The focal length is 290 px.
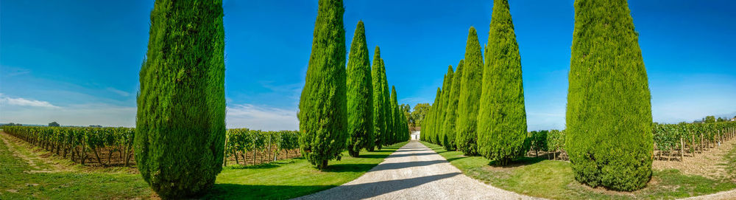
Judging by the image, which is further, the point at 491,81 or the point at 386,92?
the point at 386,92

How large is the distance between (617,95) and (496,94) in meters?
5.13

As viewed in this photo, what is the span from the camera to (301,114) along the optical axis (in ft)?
39.4

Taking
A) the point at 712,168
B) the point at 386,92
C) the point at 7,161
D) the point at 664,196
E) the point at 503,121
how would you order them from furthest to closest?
the point at 386,92 > the point at 7,161 > the point at 503,121 > the point at 712,168 > the point at 664,196

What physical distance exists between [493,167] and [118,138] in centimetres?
2228

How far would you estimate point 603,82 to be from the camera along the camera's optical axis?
7.25 m

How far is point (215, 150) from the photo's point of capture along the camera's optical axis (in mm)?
6953

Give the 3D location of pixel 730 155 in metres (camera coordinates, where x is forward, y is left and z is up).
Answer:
(12.04, -15.25, -2.32)

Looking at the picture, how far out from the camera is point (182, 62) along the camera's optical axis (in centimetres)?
637

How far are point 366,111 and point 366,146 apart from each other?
2.36 m

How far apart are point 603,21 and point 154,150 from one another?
1128 cm

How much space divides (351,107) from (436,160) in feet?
21.3

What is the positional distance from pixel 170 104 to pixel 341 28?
8.53 meters

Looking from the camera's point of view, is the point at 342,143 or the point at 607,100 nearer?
the point at 607,100

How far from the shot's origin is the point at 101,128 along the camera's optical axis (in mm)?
18812

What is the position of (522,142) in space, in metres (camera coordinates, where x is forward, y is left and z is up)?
(11.45, -6.20, -1.71)

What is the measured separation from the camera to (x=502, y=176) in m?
10.1

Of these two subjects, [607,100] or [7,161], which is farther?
[7,161]

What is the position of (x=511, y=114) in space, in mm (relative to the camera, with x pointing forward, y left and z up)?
(11727, -5868, -573)

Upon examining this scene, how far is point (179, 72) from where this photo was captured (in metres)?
6.29

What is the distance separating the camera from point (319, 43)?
12680mm

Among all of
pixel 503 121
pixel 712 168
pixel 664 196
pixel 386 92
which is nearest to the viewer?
pixel 664 196

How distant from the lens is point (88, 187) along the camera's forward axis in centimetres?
760
